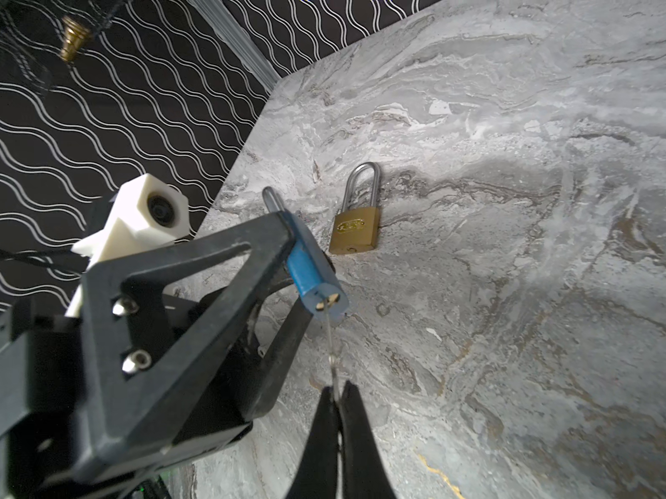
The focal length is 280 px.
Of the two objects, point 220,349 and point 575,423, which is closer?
point 220,349

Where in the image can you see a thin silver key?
(332, 352)

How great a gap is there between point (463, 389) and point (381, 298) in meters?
0.096

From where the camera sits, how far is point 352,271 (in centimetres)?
30.0

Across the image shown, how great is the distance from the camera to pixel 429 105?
33.6 centimetres

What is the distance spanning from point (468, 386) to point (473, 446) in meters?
0.033

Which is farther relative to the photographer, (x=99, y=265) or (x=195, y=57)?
(x=195, y=57)

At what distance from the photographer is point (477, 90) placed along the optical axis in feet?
0.990

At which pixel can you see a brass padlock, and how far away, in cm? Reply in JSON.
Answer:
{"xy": [354, 229], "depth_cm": 30.3}

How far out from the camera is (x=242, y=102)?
70.6 cm

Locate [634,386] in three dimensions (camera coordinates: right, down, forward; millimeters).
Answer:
(165, 70, 150)

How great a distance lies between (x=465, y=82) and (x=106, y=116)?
602 millimetres

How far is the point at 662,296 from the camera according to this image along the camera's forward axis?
15.7cm

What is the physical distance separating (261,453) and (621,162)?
0.376 meters

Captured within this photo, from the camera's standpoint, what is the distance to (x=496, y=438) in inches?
6.91

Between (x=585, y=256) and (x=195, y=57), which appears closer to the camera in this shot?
(x=585, y=256)

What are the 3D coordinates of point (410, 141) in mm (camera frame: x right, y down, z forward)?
(93, -123, 331)

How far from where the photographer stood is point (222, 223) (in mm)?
535

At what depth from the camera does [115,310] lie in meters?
0.100
